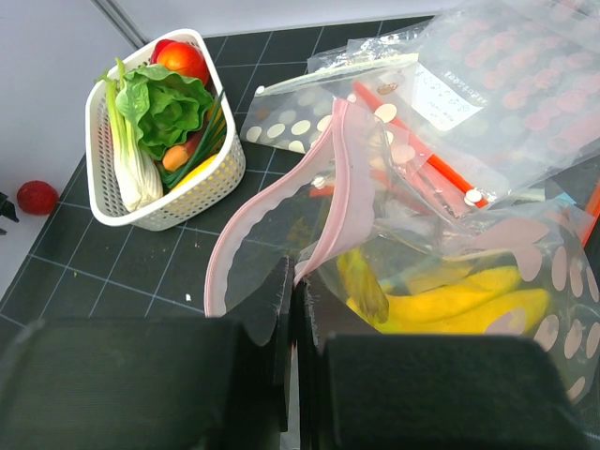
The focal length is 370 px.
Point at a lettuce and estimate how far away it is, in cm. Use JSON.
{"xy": [165, 103], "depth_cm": 46.5}
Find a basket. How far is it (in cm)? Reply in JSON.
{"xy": [211, 185], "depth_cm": 48.8}
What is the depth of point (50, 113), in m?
0.707
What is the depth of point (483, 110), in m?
0.446
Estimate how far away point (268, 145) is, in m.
0.554
